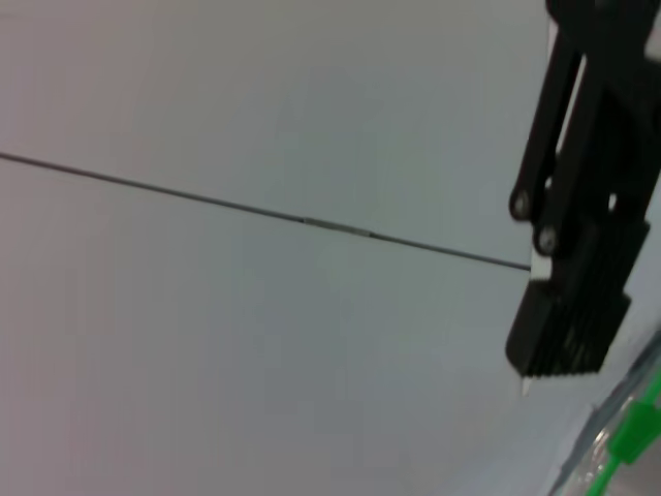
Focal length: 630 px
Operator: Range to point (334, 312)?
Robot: 399 millimetres.
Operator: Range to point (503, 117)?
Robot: 439 millimetres.
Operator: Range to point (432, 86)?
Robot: 429 millimetres.
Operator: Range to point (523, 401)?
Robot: 413 millimetres.
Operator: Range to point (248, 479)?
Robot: 371 millimetres.
